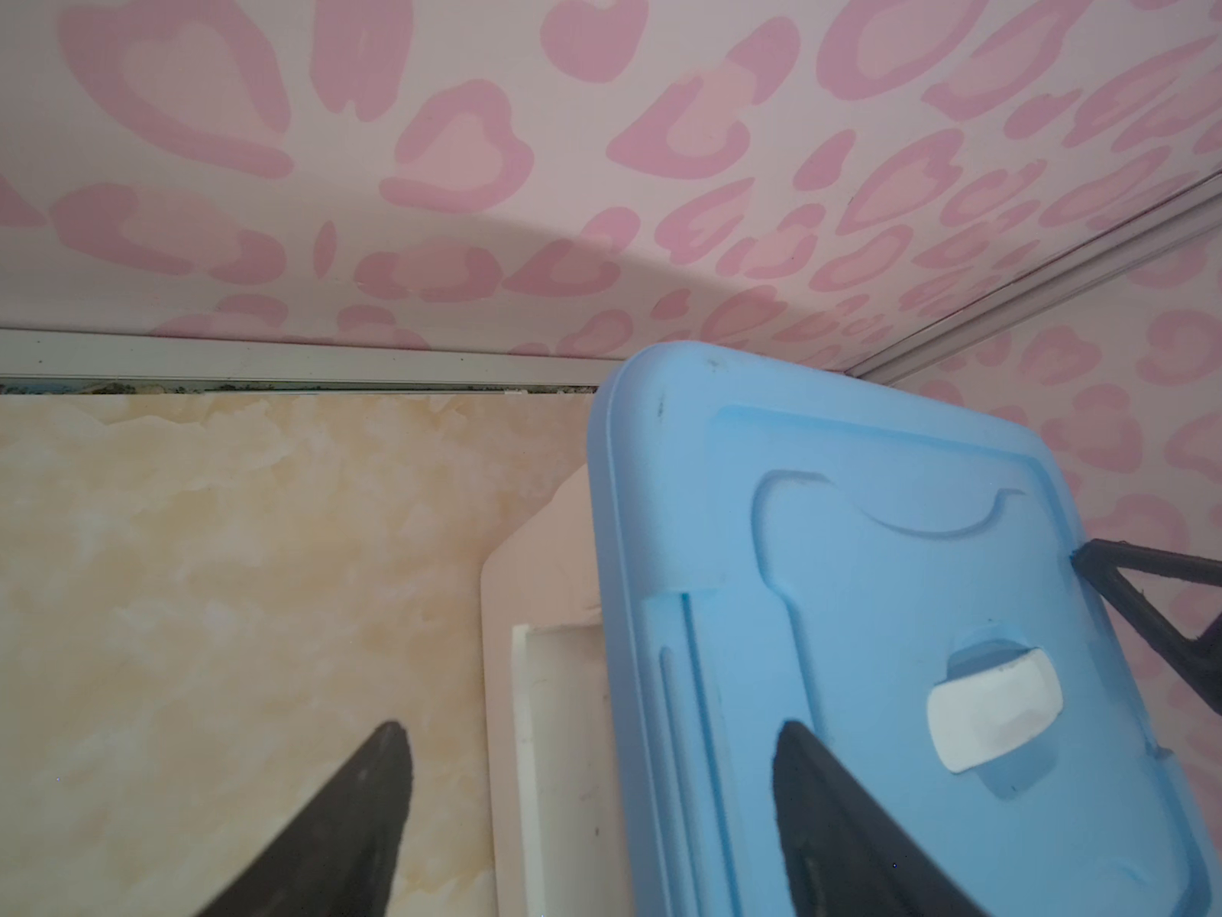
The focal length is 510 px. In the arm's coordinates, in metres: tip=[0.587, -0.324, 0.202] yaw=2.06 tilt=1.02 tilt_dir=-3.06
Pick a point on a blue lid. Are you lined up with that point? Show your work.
Blue lid: at (838, 529)
Spot straight below the gripper: (503, 745)
Offset right in the picture: about 0.103 m
Offset up in the picture: about 0.057 m
Picture right, in the arm's axes = (cos(yaw), sin(yaw)) = (cos(2.06), sin(2.06)) = (-0.470, 0.883)
Picture up, in the arm's axes = (-sin(yaw), cos(yaw)) = (-0.883, -0.470)
Move = offset right * picture right + offset up * picture up = 0.103 * (-0.470, 0.883) + 0.057 * (-0.883, -0.470) = (-0.099, 0.064) m
Target = tip + move = (0.587, -0.324) + (-0.099, 0.064) = (0.488, -0.260) m
Length of the move = sqrt((-0.099)^2 + 0.064^2) = 0.118 m
Lined up (within 0.02 m)? 0.118 >= 0.02, so no
